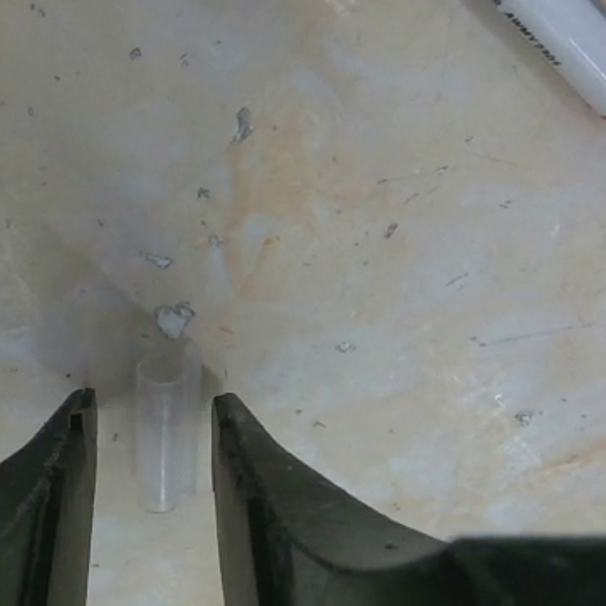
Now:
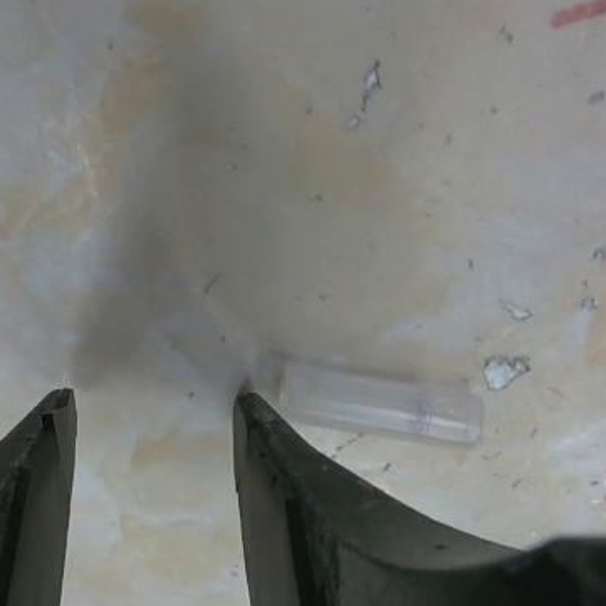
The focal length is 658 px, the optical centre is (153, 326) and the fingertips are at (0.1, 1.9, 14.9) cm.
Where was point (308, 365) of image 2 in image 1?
[1, 350]
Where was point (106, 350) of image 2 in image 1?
out of view
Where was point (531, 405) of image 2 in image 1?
[211, 347]
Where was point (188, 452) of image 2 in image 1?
out of view
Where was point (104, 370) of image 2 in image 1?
out of view
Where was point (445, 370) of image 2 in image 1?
[123, 328]
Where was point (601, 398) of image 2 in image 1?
[266, 328]
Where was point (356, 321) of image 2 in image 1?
[25, 298]
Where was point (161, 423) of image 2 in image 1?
out of view
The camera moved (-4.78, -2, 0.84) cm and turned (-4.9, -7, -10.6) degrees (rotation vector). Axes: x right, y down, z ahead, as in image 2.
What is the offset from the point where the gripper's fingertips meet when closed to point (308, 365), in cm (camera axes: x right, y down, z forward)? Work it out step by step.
Match in image 1: (1, 350)
Lens distortion: small
With the camera's turn undone = (1, 350) rotated by (4.9, 7, 10.6) degrees = (86, 273)
Shift in x = 86 − 308 = -222 px
Pixels from centre = 86 − 153 = -67 px
Depth = (focal length × move right − pixels from centre × move ahead) / shift = (658 × (-4.78) − (-67) × 0.84) / (-222) = (-3145.24 − (-56.28)) / (-222) = -3088.96 / (-222) = 13.9 cm
Right of the camera = (x − centre x) × depth / focal length = (308 − 153) × 13.9 / 658 = 3.3 cm
Down from the camera = (y − centre y) × depth / focal length = (365 − 326) × 13.9 / 658 = 0.8 cm
From the fingertips = (right, down, depth) − fingertips = (3.3, 0.8, 13.9) − (0.1, 1.9, 14.9) = (3.2, -1.1, -1.0) cm
Would closing now pinch that exact spot? maybe
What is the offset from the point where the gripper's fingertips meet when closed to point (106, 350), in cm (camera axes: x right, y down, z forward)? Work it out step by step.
Match in image 1: out of view, so can't triangulate
Depth ≈ 14.8 cm
Right of the camera = (x − centre x) × depth / focal length = (106 − 153) × 14.8 / 658 = -1.1 cm
Down from the camera = (y − centre y) × depth / focal length = (350 − 326) × 14.8 / 658 = 0.5 cm
From the fingertips = (right, down, depth) − fingertips = (-1.1, 0.5, 14.8) − (0.1, 1.9, 14.9) = (-1.2, -1.4, -0.1) cm
Would closing now pinch that exact spot? maybe
